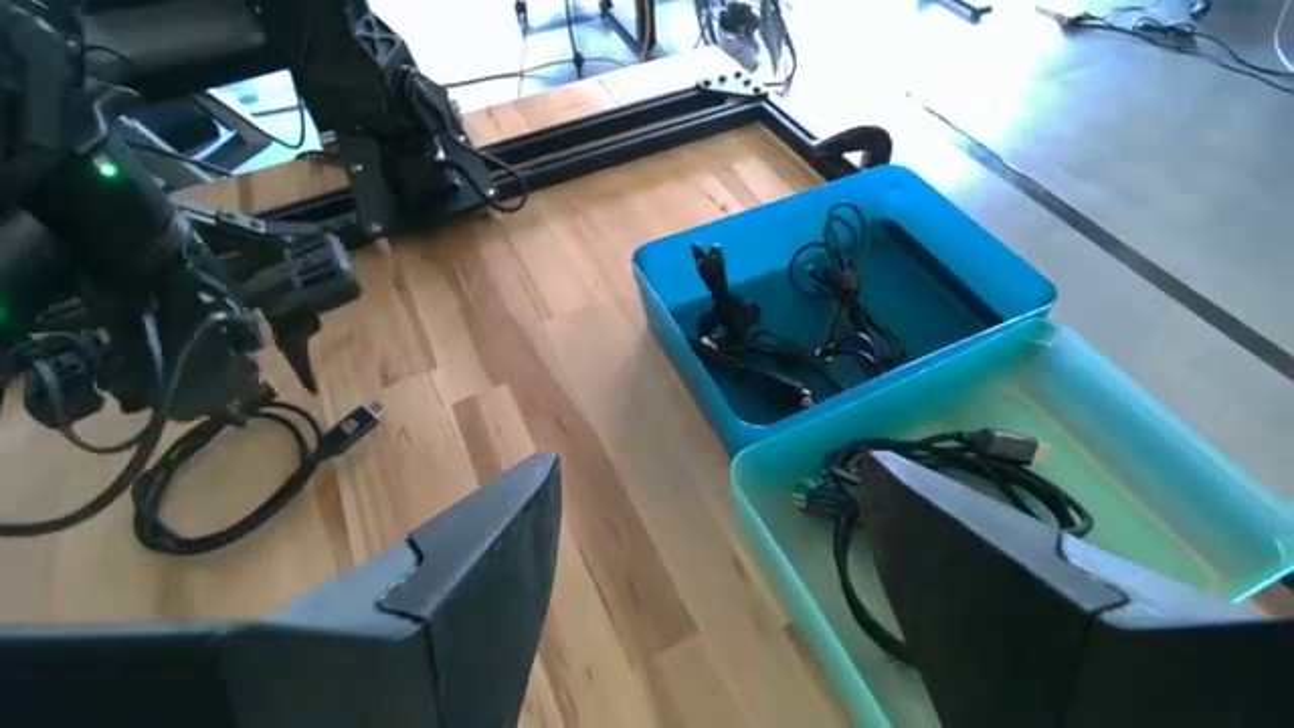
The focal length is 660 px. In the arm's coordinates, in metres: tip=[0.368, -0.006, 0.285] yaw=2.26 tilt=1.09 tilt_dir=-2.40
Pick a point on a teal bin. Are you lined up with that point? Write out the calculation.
Teal bin: pixel (1133, 504)
Going straight down, the gripper lands: below the image
Offset right in the image: about 0.264 m
Offset up in the image: about 0.154 m
Image right, in the arm's axes = (cos(yaw), sin(yaw)) = (cos(2.26), sin(2.26)) = (-0.636, 0.772)
Image up, in the arm's axes = (-sin(yaw), cos(yaw)) = (-0.772, -0.636)
Move = offset right * image right + offset up * image up = 0.264 * (-0.636, 0.772) + 0.154 * (-0.772, -0.636) = (-0.287, 0.106) m
Target = tip + move = (0.368, -0.006) + (-0.287, 0.106) = (0.081, 0.100) m
Distance to move = sqrt((-0.287)^2 + 0.106^2) = 0.306 m
Lined up (within 0.02 m)? 0.306 >= 0.02, so no
